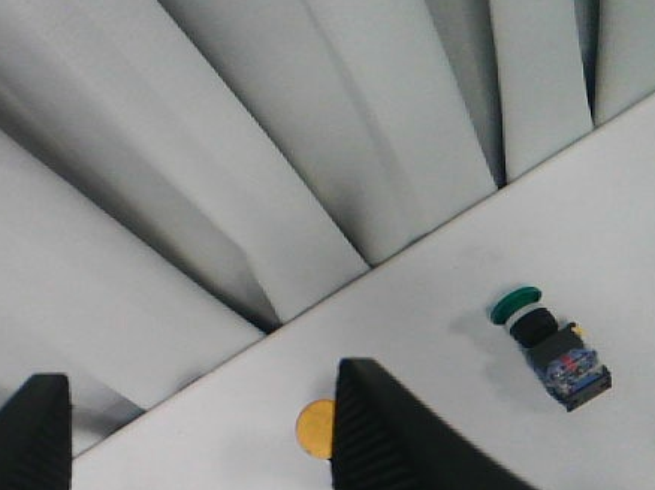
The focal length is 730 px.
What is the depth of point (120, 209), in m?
0.476
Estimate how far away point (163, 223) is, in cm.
49.6
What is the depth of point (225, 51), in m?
0.412
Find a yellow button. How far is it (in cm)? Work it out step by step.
Position in the image: (314, 425)
Opposite edges: (312, 456), (316, 401)
Size in the image = sqrt((316 - 312)**2 + (456 - 401)**2) = 55 px
Actual size ~ 3.5 cm
Depth = focal length * actual size / size in the image = 730 * 3.5 / 55 = 46.5 cm
